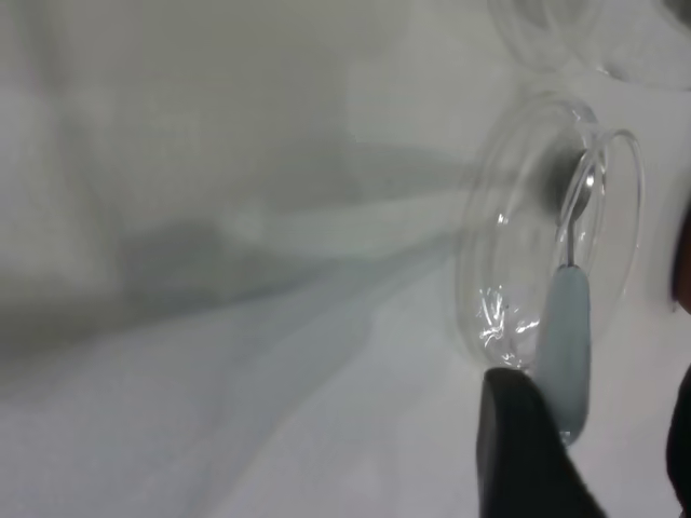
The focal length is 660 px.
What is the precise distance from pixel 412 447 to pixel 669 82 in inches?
9.13

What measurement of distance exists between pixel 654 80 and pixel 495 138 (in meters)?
0.149

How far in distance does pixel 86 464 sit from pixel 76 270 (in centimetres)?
3.6

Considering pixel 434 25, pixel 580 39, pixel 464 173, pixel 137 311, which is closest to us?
pixel 137 311

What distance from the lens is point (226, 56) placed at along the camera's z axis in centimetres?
12.2

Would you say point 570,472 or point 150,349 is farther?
point 150,349

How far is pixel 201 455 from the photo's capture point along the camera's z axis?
0.140 m

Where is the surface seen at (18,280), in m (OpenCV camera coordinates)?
(-0.051, 0.002, 0.102)

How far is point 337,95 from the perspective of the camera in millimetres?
148

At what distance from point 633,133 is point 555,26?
0.338ft

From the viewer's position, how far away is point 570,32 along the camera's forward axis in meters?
0.230

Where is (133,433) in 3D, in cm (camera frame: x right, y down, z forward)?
(-4.1, 3.1, 12.5)

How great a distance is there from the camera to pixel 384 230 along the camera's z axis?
17.2 centimetres

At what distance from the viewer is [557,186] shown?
0.251 metres

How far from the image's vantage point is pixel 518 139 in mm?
218

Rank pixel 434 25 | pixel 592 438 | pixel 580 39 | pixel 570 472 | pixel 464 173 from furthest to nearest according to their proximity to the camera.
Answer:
pixel 592 438 > pixel 580 39 > pixel 464 173 > pixel 434 25 > pixel 570 472

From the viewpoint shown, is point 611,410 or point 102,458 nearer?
point 102,458

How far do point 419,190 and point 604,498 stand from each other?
29.8 cm

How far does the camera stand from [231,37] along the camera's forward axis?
4.83 inches

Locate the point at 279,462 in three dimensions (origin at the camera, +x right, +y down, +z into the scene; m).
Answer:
(-0.018, 0.047, 0.160)

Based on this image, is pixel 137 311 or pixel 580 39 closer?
pixel 137 311

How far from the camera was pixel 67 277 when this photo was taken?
0.354 feet
